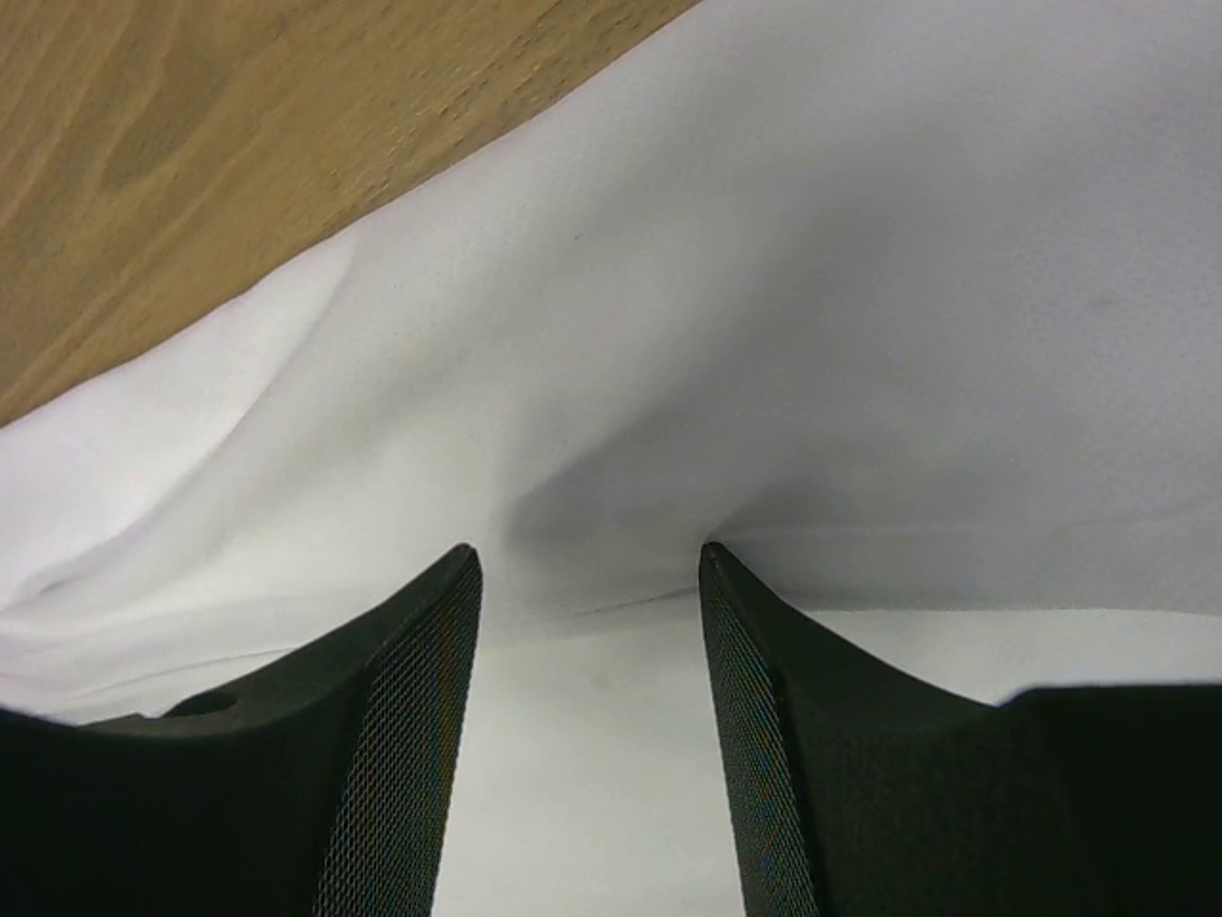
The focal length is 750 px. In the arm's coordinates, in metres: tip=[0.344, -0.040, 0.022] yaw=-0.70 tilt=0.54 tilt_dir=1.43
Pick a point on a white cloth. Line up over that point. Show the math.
White cloth: pixel (842, 287)
Going straight down, the gripper lands at: (600, 538)
Offset right in the image ≈ 0.043 m
Offset up in the image ≈ 0.055 m
Image right, in the arm's axes = (cos(yaw), sin(yaw)) = (cos(-0.70), sin(-0.70)) = (0.765, -0.644)
Image up, in the arm's axes = (-sin(yaw), cos(yaw)) = (0.644, 0.765)
Move = offset right · image right + offset up · image up = 0.043 · (0.765, -0.644) + 0.055 · (0.644, 0.765) = (0.068, 0.014) m
New position = tip + move = (0.344, -0.040) + (0.068, 0.014) = (0.412, -0.026) m
Length of the move = √(0.068² + 0.014²) = 0.069 m
Lined up already (within 0.02 m)? 0.069 ≥ 0.02, so no
